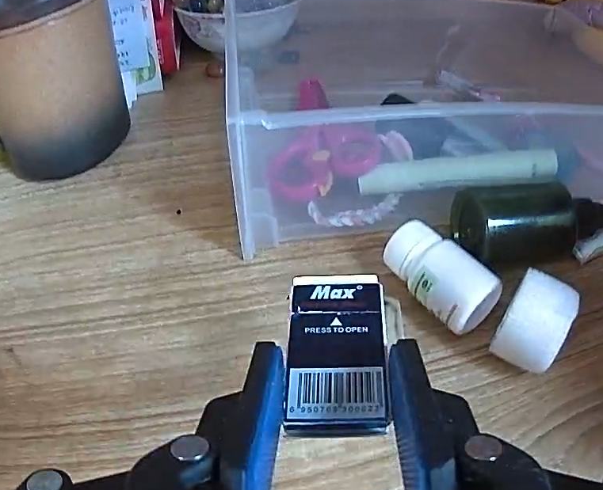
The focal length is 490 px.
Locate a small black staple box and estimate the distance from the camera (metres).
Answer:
(337, 356), 0.123 metres

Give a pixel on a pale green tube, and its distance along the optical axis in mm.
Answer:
(458,172), 216 mm

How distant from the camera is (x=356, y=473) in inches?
6.29

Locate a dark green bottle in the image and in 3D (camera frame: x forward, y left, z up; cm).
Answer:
(521, 214), at (20.1, -9.8, 1.4)

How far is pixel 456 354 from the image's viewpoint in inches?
7.61

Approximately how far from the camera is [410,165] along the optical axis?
0.208 metres

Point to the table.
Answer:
(62, 324)

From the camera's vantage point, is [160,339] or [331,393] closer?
[331,393]

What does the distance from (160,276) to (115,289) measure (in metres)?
0.023

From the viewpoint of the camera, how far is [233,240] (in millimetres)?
240

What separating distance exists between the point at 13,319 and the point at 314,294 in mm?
158

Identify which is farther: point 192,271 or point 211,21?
point 211,21

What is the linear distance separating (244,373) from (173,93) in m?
0.233

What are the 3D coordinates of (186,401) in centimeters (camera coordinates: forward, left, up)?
(18.0, 4.5, -6.1)

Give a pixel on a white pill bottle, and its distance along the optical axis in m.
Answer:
(442, 277), 0.191 m

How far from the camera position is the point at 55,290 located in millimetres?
216

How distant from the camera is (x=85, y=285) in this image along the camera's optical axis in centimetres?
21.9

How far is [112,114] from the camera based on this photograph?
272 mm

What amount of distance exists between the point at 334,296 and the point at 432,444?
2.60 inches

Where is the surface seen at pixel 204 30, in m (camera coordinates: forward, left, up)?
(0.333, 0.074, 0.159)

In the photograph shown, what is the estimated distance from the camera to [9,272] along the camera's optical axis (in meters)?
0.223

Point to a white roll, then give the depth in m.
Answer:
[535, 320], 0.164 m

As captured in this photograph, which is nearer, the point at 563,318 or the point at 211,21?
the point at 563,318
